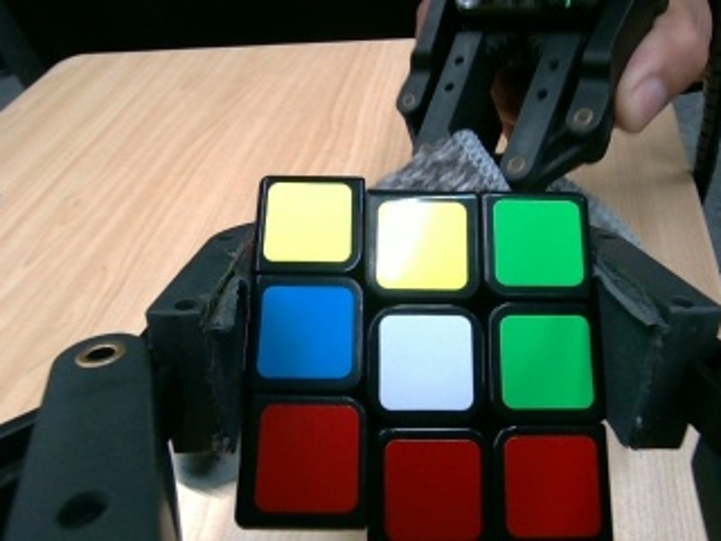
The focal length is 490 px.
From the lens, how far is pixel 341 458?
7.9 cm

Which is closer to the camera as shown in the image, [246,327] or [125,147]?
[246,327]

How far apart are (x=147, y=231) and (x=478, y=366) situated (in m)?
0.308

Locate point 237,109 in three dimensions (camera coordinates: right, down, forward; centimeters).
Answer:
(-10.6, -14.0, 42.7)

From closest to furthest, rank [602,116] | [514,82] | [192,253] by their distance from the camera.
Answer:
[602,116] < [514,82] < [192,253]

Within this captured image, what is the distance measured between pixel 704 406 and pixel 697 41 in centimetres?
13.3

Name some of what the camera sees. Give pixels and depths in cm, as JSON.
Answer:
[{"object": "cloth", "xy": [442, 167], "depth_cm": 14.6}, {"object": "cube", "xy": [424, 355], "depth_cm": 8.4}]

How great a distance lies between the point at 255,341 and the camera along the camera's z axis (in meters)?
0.086

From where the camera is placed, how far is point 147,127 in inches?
17.08

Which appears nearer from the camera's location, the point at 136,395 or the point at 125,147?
the point at 136,395

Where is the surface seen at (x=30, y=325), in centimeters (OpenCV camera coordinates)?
(-19.7, 3.3, 29.9)

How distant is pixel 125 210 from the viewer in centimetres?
35.9

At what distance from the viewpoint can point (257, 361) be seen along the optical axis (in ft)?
0.278

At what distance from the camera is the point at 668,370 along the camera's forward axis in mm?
70

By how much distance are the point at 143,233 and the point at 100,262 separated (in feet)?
0.107

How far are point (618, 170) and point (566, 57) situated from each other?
18.7cm

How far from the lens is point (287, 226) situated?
0.297 ft

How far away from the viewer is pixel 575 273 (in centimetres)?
8.6
